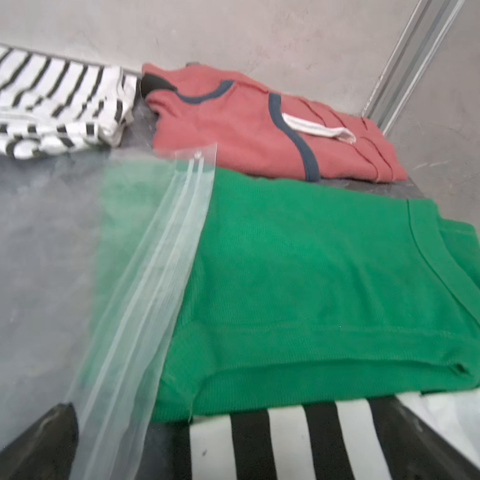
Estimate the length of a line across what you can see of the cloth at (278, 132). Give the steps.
Physical size ≈ 28.0 cm
Edge pixels: (145, 98), (399, 163)
Apparent size = √((399 − 145)² + (163 − 98)²) = 262 px
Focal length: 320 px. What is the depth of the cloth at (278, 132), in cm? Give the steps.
Distance = focal length × physical size / apparent size = 320 × 28.0 / 262 = 34.2 cm
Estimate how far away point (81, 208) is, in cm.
21.6
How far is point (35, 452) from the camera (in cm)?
7.2
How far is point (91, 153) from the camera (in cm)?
25.8
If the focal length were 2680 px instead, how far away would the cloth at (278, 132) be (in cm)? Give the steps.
Distance = focal length × physical size / apparent size = 2680 × 28.0 / 262 = 286.4 cm
